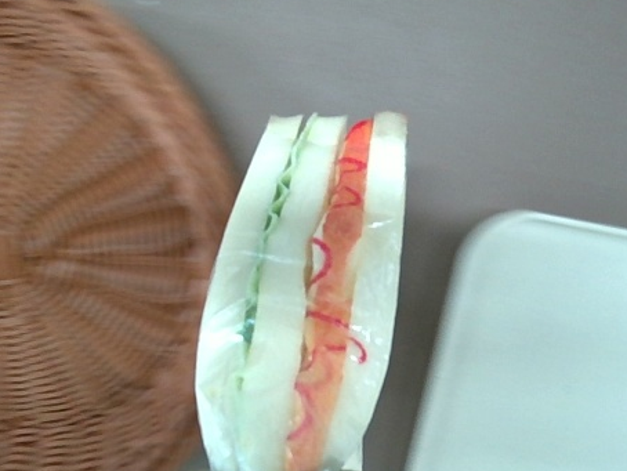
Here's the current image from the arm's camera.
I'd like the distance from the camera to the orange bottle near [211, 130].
Not in frame
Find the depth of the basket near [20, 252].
29.7 centimetres
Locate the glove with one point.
No glove visible
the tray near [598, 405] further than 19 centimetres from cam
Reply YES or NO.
YES
